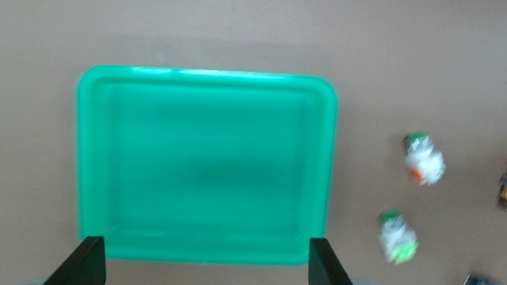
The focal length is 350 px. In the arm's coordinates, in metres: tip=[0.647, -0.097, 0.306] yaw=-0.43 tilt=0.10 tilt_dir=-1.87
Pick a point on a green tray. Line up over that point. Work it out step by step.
Green tray: at (205, 164)
Going straight down, the gripper lands at: (219, 117)
Error right in the picture: about -0.021 m
Error up in the picture: about -0.067 m
Picture right, in the arm's axes = (cos(yaw), sin(yaw)) = (cos(-0.43), sin(-0.43)) = (0.909, -0.417)
Picture up, in the arm's axes = (-sin(yaw), cos(yaw)) = (0.417, 0.909)
Move = error right * picture right + error up * picture up = -0.021 * (0.909, -0.417) + (-0.067) * (0.417, 0.909) = (-0.047, -0.052) m
New position = tip + move = (0.647, -0.097) + (-0.047, -0.052) = (0.600, -0.149) m
Distance to move = sqrt((-0.047)^2 + (-0.052)^2) = 0.070 m
Lined up before the move (within 0.02 m)? 0.070 >= 0.02, so no
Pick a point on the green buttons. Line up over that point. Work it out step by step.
Green buttons: at (397, 236)
Going straight down, the gripper lands at: (219, 117)
Error right in the picture: about 0.253 m
Error up in the picture: about -0.179 m
Picture right, in the arm's axes = (cos(yaw), sin(yaw)) = (cos(-0.43), sin(-0.43)) = (0.909, -0.417)
Picture up, in the arm's axes = (-sin(yaw), cos(yaw)) = (0.417, 0.909)
Move = error right * picture right + error up * picture up = 0.253 * (0.909, -0.417) + (-0.179) * (0.417, 0.909) = (0.155, -0.268) m
New position = tip + move = (0.647, -0.097) + (0.155, -0.268) = (0.802, -0.365) m
Distance to move = sqrt(0.155^2 + (-0.268)^2) = 0.310 m
Lined up before the move (within 0.02 m)? 0.310 >= 0.02, so no
